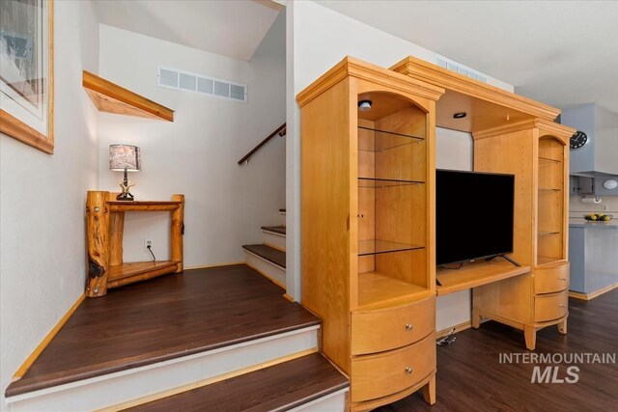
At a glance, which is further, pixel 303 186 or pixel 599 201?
pixel 599 201

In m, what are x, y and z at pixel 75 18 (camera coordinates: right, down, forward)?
(-1.72, -1.38, 2.02)

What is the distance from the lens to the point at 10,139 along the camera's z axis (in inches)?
44.6

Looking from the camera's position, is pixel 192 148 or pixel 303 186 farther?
pixel 192 148

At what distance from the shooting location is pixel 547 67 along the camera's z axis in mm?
2898

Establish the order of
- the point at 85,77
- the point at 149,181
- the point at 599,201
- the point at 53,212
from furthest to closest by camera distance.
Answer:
the point at 599,201 > the point at 149,181 > the point at 85,77 > the point at 53,212

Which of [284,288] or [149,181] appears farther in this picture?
[149,181]

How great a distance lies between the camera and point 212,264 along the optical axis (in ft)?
10.6

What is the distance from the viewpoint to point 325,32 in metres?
2.10

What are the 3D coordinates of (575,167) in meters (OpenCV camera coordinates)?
(4.04, -0.59, 4.15)

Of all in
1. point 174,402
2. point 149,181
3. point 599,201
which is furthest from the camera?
point 599,201

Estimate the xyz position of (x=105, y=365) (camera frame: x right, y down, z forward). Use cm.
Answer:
(-92, 72, 124)

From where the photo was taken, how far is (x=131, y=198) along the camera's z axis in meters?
2.69

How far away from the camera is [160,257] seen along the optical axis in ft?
9.80

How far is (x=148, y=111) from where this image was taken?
264 centimetres

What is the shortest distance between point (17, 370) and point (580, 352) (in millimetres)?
3879

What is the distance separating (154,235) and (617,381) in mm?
4172

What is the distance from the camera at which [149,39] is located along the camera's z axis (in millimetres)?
2961

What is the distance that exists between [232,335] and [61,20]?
225cm

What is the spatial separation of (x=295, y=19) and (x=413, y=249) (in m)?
1.82

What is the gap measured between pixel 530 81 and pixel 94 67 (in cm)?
470

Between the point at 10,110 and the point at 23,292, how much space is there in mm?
803

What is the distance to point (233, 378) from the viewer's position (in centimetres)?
149
